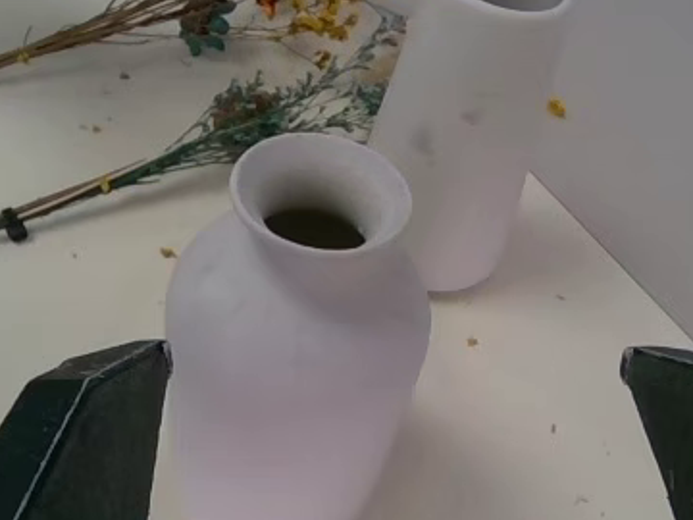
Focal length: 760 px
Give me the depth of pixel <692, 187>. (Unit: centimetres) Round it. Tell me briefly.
I'd say 47 cm.
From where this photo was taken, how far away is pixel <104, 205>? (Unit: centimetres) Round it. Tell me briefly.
36 cm from the camera.
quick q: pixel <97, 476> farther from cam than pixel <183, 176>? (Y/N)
N
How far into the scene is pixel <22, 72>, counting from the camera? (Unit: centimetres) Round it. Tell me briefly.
Looks like 42 cm.
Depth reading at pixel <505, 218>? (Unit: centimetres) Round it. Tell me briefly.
34 cm.
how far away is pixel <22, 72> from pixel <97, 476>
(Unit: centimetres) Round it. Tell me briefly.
Looks like 40 cm.
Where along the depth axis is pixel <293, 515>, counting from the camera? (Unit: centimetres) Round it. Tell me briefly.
Pixel <293, 515> sits about 23 cm away.
